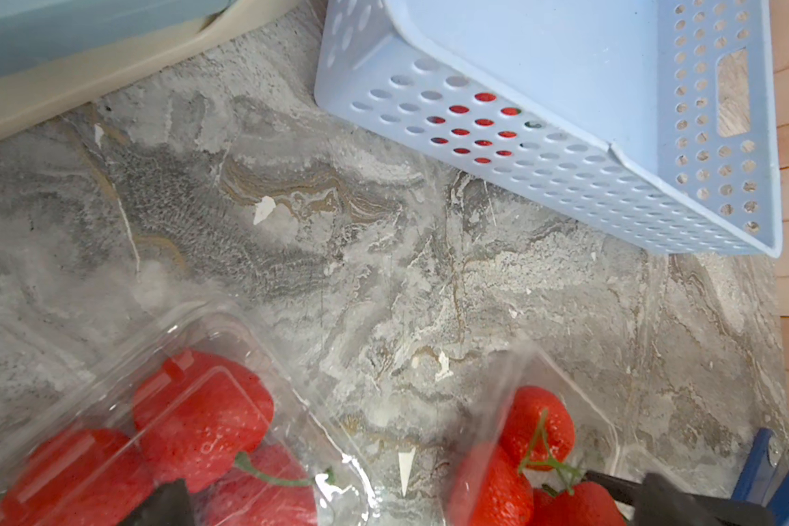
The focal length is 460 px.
Q1. Up or down from the gripper's aim in the wrist cam: how far to the container seen at (565, 54) in cm? Leave out the unit. Use signs: + is up.
A1. +4.8

Q2. left shift needed to align gripper with the strawberry seen at (201, 410)? (Y/N)
A2. Y

Q3. Determine whether the container seen at (565, 54) is positioned to the right of the gripper in the frame. (Y/N)
A3. Y

